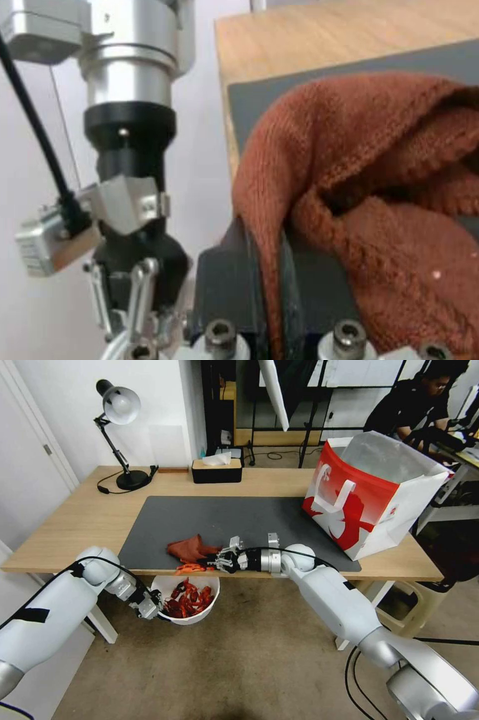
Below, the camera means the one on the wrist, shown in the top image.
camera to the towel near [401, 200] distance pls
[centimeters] About 16 centimeters from the camera.
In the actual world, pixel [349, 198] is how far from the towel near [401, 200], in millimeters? My estimate is 27 millimeters.
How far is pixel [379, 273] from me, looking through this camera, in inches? Depth: 5 inches.
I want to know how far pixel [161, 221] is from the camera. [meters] Its depth is about 0.28 meters.
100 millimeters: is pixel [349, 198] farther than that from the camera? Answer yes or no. yes
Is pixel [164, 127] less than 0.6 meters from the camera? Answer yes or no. yes
